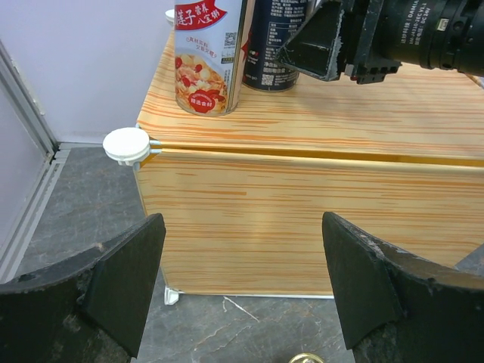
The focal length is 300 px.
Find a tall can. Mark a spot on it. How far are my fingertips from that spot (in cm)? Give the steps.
Where the fingertips would meet: pixel (241, 219), depth: about 14.9 cm
Tall can: pixel (212, 28), depth: about 22.9 cm
Ahead = object depth - fingertip depth = 22.9 - 14.9 = 8.0 cm
Right of the fingertips: about -2.4 cm
Down from the fingertips: about -13.8 cm
Distance = sqrt(ahead^2 + right^2 + down^2) = sqrt(8.0^2 + (-2.4)^2 + (-13.8)^2) = 16.1 cm
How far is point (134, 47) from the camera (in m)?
0.563
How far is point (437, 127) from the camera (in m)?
0.299
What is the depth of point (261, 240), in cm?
35.1
